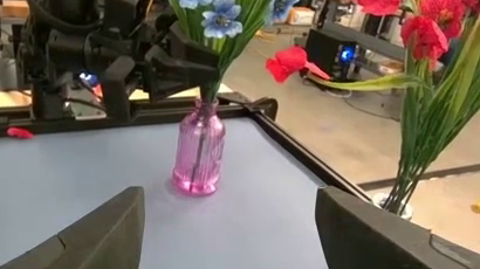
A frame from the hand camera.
the red flower at (423,35) lateral side vs the fingertips = right
the red flower at (423,35) depth (from camera) (metres) = 0.193
the red flower at (423,35) vertical offset from gripper line, tool frame (metres; positive means up) = +0.039
